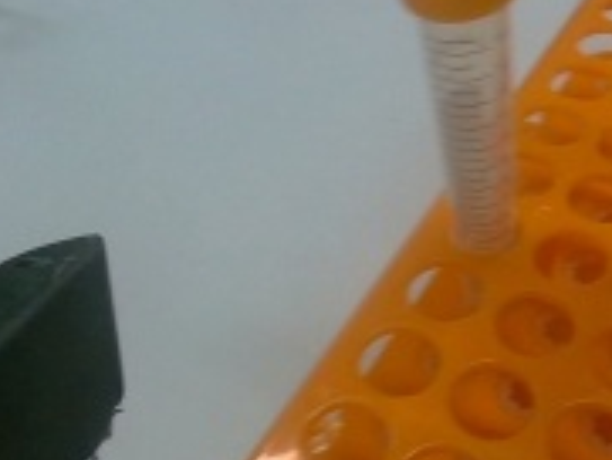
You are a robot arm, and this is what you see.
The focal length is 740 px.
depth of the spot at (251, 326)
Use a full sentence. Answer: The spot at (251, 326) sits 24.0 centimeters from the camera.
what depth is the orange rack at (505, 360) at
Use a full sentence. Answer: The photo places the orange rack at (505, 360) at a depth of 15.7 centimeters.
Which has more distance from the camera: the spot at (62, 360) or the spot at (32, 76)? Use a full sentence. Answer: Of the spot at (32, 76) and the spot at (62, 360), the one with the larger depth is the spot at (32, 76).
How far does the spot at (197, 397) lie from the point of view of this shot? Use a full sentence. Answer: Along the camera's viewing axis, the spot at (197, 397) is 22.5 centimeters out.
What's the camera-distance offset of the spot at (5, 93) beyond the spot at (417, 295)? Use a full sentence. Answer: In this image, the spot at (5, 93) is behind the spot at (417, 295) by roughly 19.2 centimeters.
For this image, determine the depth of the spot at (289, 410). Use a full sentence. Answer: The spot at (289, 410) has a depth from the camera of 15.9 centimeters.
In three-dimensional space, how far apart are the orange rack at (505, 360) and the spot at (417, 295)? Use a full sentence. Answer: Measured point to point, the orange rack at (505, 360) and the spot at (417, 295) are 2.9 centimeters apart.
